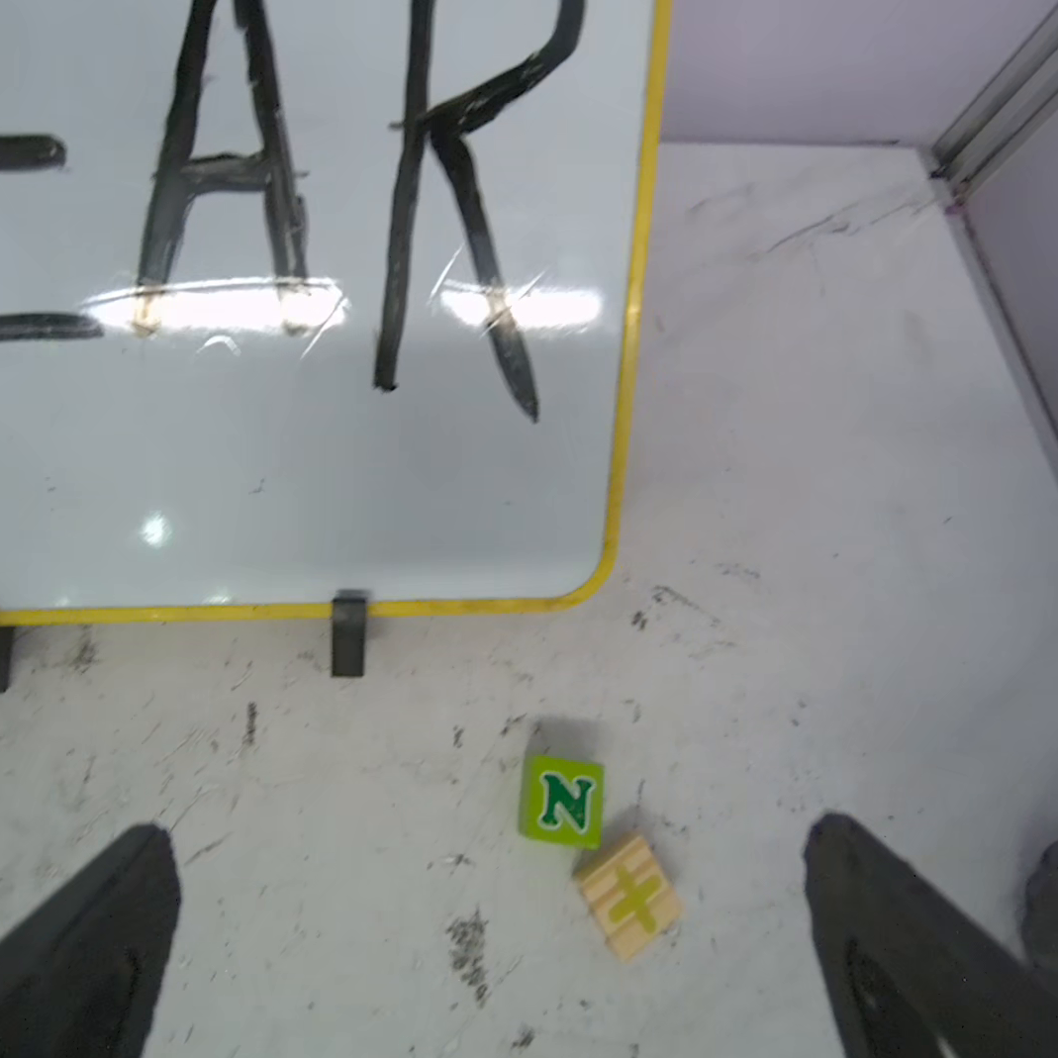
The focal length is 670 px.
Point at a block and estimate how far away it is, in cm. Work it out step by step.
Pixel: (628, 893)
Opposite edges: (595, 919), (667, 876)
Apparent size = √((667 - 595)² + (919 - 876)²) = 84 px
True size ≈ 3.2 cm
Distance = focal length × true size / apparent size = 670 × 3.2 / 84 = 25.5 cm
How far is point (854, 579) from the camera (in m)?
0.332
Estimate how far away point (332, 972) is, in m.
0.245
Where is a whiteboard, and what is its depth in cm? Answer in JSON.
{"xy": [42, 402], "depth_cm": 22.9}
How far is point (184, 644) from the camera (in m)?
0.277
